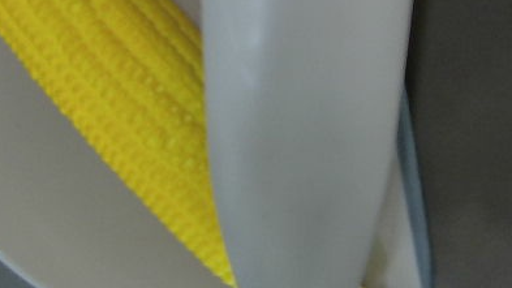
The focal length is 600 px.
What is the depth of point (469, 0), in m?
0.156
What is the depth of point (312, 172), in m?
0.123
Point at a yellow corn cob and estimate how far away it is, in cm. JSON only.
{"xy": [80, 12], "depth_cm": 18.8}
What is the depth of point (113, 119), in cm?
18.7
